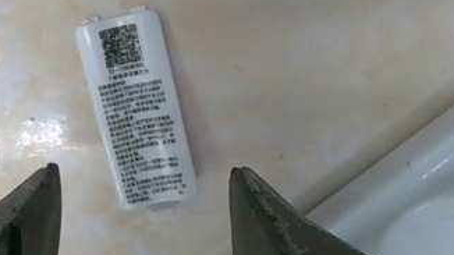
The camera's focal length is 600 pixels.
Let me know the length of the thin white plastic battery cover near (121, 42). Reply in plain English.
At its longest, the thin white plastic battery cover near (121, 42) measures roughly 0.058 m.
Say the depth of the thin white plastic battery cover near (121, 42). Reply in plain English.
The camera is separated from the thin white plastic battery cover near (121, 42) by 0.169 m.
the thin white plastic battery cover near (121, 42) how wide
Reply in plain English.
Edge to edge, the thin white plastic battery cover near (121, 42) spans 0.024 m.
